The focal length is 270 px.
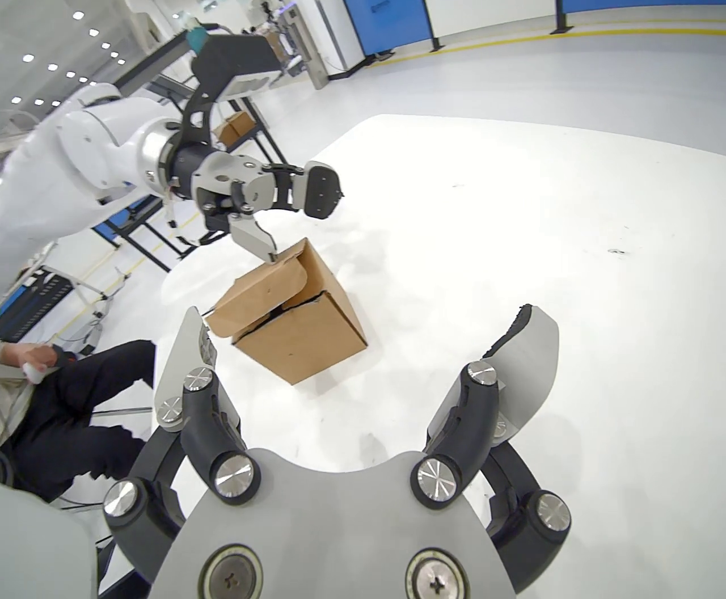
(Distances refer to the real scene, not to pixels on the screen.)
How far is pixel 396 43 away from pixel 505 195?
10.866 feet

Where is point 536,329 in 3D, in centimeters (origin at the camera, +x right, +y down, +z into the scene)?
(5.7, 1.5, 8.2)

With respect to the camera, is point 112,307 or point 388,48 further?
point 388,48

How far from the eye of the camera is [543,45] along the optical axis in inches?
66.50

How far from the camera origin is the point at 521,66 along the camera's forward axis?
1637 millimetres

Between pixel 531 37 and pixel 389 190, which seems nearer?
pixel 389 190

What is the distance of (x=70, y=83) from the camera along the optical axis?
3486mm

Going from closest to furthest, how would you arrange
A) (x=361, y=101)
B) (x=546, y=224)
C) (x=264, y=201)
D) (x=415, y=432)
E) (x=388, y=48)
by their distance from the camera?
1. (x=415, y=432)
2. (x=546, y=224)
3. (x=264, y=201)
4. (x=361, y=101)
5. (x=388, y=48)

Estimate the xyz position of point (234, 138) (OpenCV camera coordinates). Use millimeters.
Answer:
(-486, -596, 1120)

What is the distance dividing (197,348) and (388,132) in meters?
0.54

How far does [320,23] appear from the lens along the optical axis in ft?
8.69

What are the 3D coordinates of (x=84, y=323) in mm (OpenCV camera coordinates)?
(-2056, 323, 2008)

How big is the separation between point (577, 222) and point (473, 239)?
8.6 centimetres

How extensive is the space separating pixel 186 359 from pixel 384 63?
3.90 m

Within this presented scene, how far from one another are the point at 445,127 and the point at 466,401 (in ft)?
1.53

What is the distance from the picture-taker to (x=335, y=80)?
3.25m

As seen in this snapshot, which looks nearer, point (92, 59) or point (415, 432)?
point (415, 432)

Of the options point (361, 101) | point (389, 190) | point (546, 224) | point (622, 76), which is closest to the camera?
point (546, 224)

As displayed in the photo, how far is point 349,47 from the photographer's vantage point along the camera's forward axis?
2.86 m

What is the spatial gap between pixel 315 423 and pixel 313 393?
2.6cm

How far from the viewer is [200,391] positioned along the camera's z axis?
0.08 meters

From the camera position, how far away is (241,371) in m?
0.30

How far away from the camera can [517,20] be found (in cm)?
185.9
